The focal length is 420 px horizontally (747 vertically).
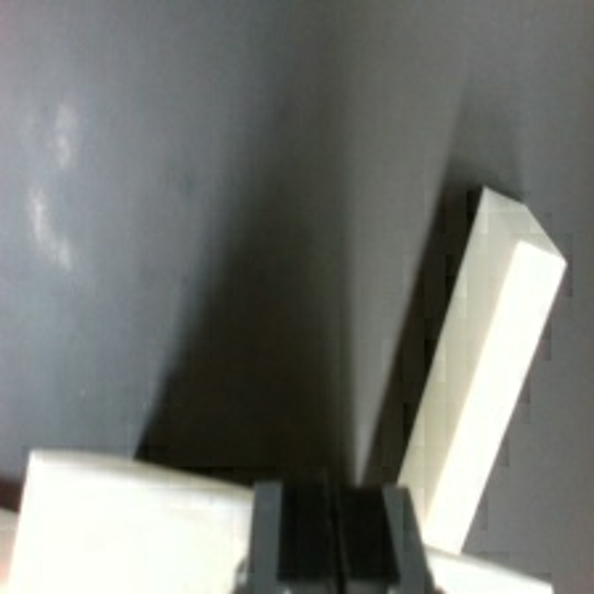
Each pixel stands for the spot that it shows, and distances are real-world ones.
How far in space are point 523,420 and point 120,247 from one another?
0.20 metres

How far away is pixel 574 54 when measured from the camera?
6.51 inches

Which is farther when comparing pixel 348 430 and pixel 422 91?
pixel 348 430

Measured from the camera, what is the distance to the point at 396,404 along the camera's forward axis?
0.684 feet

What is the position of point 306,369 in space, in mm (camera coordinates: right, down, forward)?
(2, 21, 199)

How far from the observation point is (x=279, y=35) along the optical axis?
0.16 metres

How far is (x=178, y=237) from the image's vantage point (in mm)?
176

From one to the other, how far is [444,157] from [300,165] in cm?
5.9

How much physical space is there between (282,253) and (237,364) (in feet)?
0.13

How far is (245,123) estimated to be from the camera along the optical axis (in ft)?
0.54

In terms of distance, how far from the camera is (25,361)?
7.40 inches

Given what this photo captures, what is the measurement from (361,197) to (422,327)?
0.161ft

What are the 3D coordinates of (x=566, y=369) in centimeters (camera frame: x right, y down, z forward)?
(13.2, 2.2, 21.0)

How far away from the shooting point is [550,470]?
228mm

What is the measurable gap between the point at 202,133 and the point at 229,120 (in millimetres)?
11

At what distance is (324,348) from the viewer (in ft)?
0.64

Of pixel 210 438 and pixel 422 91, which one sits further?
pixel 210 438

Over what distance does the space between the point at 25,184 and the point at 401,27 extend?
0.492 feet

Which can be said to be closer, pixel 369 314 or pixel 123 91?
pixel 123 91

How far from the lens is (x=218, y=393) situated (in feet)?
0.66

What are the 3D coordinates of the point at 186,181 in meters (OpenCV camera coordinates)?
(-0.046, -0.025, 0.169)
